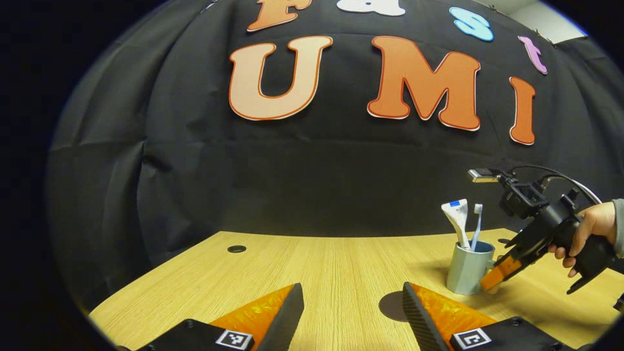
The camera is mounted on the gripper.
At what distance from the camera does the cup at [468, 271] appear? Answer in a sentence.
From the lens, the cup at [468, 271] is about 25.5 cm away.
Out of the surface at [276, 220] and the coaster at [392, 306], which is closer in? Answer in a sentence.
Of the surface at [276, 220] and the coaster at [392, 306], the shallower in depth is the coaster at [392, 306].
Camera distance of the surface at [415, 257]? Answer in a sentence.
From the lens, the surface at [415, 257] is about 46.0 cm away.
